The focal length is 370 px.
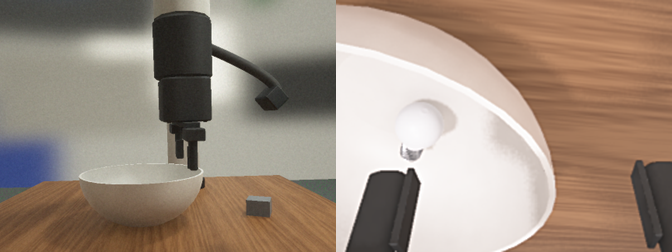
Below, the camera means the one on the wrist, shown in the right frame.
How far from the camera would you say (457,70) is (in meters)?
0.131

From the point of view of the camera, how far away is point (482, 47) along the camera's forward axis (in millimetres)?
201

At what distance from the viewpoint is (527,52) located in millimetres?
201

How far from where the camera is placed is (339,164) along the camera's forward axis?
0.843 ft

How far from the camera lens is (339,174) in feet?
0.846

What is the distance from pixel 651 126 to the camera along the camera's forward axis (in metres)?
0.240

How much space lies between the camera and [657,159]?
0.267m
